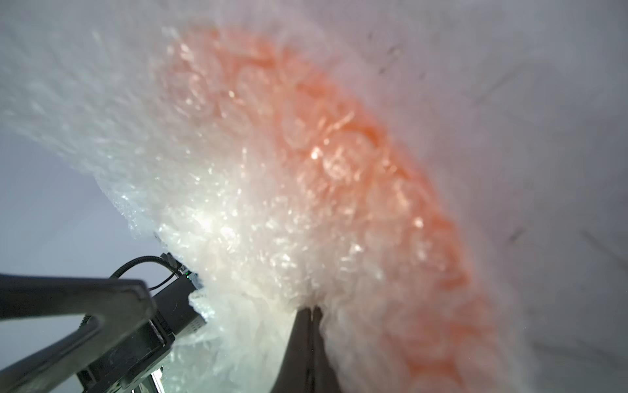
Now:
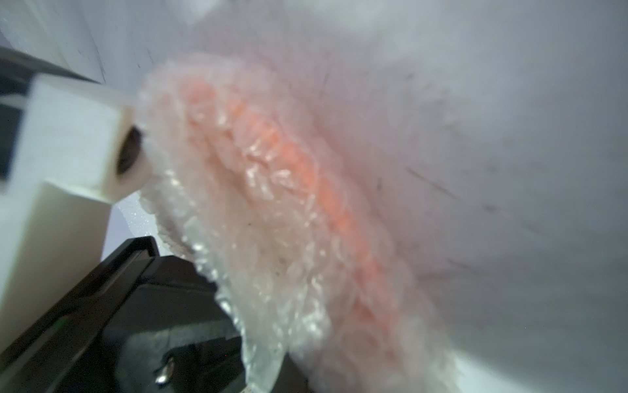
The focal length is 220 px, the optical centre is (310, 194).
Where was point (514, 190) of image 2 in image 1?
out of view
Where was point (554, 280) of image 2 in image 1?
out of view
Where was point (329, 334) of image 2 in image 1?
moved
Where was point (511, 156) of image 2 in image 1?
out of view
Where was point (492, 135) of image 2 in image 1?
out of view
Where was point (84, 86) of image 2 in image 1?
moved
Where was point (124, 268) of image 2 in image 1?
moved
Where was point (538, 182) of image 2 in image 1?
out of view
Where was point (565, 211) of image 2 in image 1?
out of view
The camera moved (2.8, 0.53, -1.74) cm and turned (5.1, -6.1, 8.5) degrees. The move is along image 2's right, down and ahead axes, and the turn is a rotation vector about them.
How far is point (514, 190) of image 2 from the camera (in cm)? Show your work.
Same point in image 1: out of view, so can't triangulate
Depth ~ 4.2 cm
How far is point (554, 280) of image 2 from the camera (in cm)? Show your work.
Same point in image 1: out of view, so can't triangulate
Depth ~ 4.5 cm
